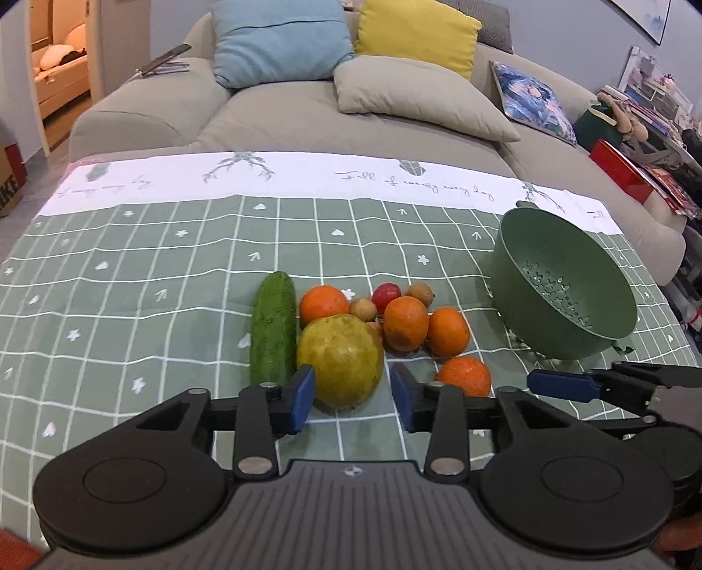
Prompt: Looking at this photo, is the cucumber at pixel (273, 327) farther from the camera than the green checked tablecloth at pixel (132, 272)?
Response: no

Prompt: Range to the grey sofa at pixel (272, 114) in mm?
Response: 624 millimeters, roughly.

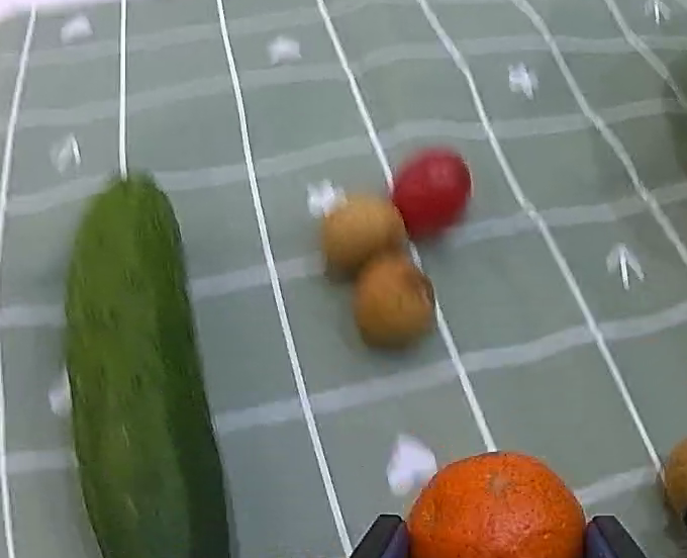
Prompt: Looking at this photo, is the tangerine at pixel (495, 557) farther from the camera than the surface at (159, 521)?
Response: no

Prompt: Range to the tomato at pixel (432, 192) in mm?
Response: 242 millimeters, roughly.

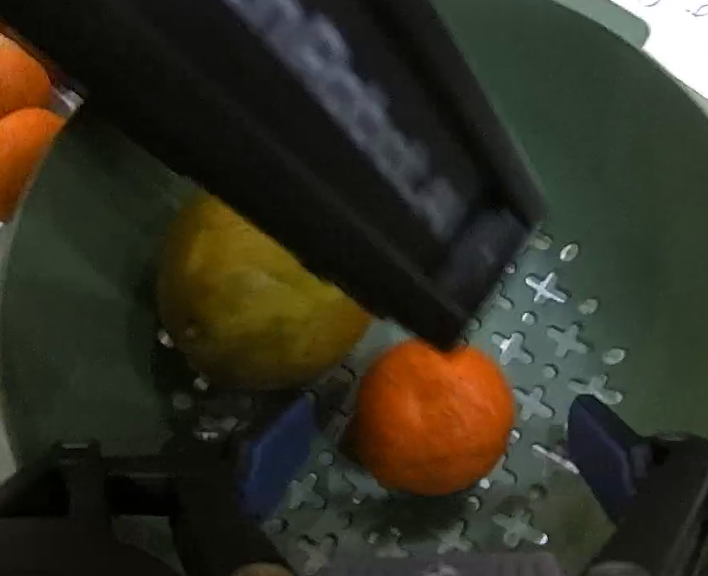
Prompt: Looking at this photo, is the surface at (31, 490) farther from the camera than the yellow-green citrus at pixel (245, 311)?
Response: no

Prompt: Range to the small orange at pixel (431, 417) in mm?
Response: 136 millimeters, roughly.

